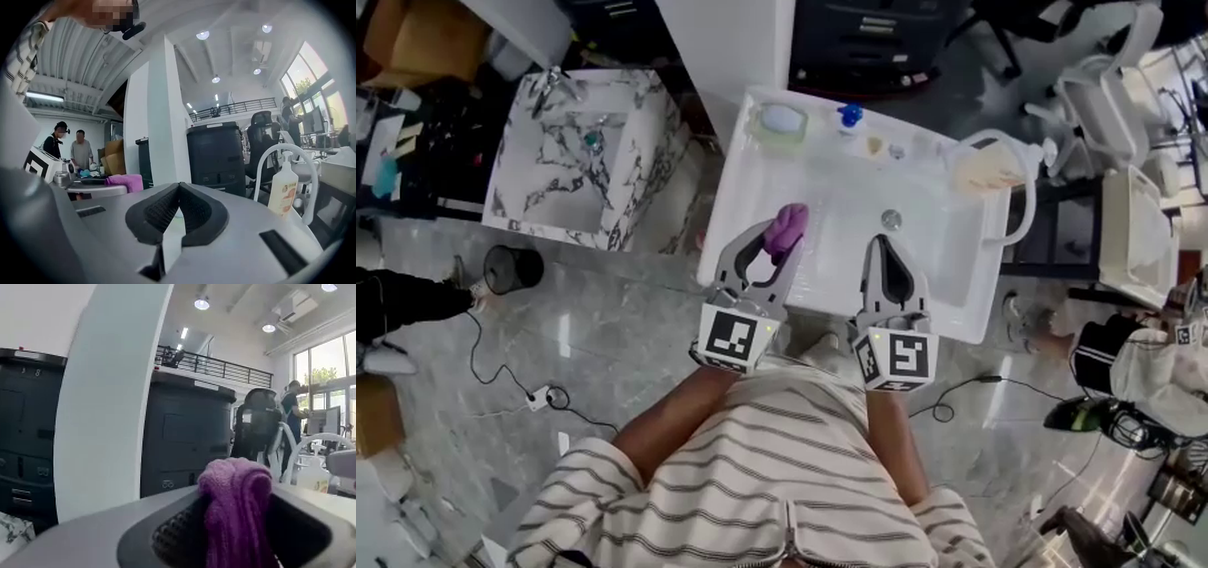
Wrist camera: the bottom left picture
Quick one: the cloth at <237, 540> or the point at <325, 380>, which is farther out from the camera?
point at <325, 380>

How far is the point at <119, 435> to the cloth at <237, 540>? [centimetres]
39.0

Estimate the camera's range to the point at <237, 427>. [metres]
1.173

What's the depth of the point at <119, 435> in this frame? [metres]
0.429

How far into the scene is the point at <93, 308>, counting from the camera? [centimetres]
39.5

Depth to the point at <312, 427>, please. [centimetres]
214.8

